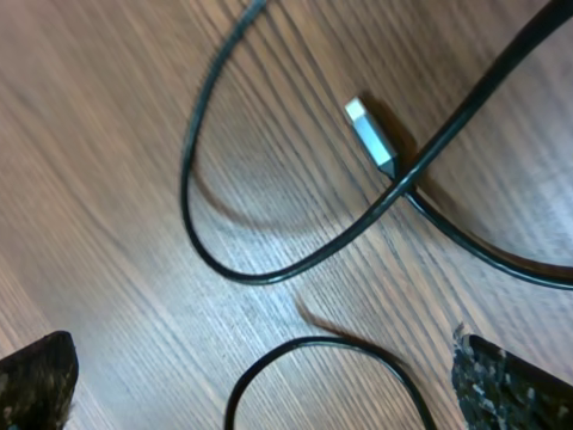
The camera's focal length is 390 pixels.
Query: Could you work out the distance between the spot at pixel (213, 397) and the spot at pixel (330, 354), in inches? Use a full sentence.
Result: The actual distance between the spot at pixel (213, 397) and the spot at pixel (330, 354) is close to 3.7 inches.
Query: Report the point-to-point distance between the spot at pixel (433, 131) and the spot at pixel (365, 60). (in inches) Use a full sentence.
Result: The spot at pixel (365, 60) lies at a distance from the spot at pixel (433, 131) of about 1.5 inches.
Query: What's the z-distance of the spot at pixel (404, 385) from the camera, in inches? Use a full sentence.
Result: From the viewpoint of this photo, the spot at pixel (404, 385) is 7.6 inches away.
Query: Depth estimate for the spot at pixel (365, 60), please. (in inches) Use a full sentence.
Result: The camera sees the spot at pixel (365, 60) at a depth of 6.0 inches.
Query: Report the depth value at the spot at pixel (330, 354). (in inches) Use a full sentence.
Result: Relative to the camera, the spot at pixel (330, 354) sits at a depth of 8.1 inches.
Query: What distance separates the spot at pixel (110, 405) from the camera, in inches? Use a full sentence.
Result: In this image, the depth of the spot at pixel (110, 405) is roughly 11.6 inches.
